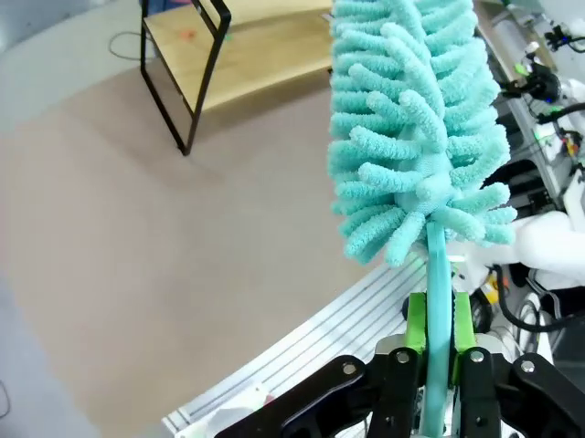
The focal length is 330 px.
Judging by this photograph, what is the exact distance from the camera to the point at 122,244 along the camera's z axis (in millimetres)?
488

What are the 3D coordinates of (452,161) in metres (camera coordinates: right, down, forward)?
(0.066, -0.032, 0.130)

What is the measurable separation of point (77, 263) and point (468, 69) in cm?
54.5

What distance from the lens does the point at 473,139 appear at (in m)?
0.12

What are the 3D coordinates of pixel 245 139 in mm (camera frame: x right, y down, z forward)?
(-112, -200, 658)

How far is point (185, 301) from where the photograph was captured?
20.85 inches

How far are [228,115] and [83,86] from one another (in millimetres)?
303

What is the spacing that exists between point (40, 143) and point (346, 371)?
59.2 centimetres

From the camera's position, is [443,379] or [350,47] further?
[350,47]

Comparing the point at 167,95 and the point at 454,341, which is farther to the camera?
the point at 167,95

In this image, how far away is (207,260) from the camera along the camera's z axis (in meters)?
0.56

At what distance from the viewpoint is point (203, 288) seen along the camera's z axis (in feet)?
1.81

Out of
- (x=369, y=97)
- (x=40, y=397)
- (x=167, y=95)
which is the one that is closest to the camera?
(x=369, y=97)

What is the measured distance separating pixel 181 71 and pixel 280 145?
31.5 cm

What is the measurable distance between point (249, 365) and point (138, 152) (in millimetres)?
435

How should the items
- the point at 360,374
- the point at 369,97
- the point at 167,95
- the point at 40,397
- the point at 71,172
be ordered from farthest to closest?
the point at 167,95 > the point at 71,172 > the point at 40,397 > the point at 369,97 > the point at 360,374

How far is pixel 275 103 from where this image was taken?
717 millimetres

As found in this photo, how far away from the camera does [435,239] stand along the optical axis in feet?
0.41

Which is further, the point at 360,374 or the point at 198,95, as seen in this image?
the point at 198,95

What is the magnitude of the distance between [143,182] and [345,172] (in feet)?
1.59

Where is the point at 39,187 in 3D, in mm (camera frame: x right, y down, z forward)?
(-424, -78, 419)

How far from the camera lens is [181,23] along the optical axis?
1.391 feet

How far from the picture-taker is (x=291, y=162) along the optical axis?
0.71m
